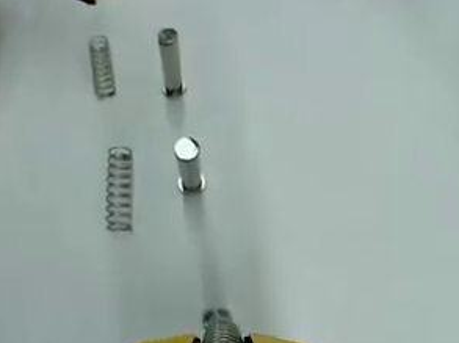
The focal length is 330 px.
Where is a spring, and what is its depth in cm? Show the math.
Position in the image: (119, 198)
Endpoints: (119, 146), (119, 231)
Apparent size = 231 − 146 = 85 px
Physical size ≈ 5.5 cm
Depth = focal length × physical size / apparent size = 330 × 5.5 / 85 = 21.4 cm
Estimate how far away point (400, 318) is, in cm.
18.5
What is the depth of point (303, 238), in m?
0.199
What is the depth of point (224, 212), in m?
0.203
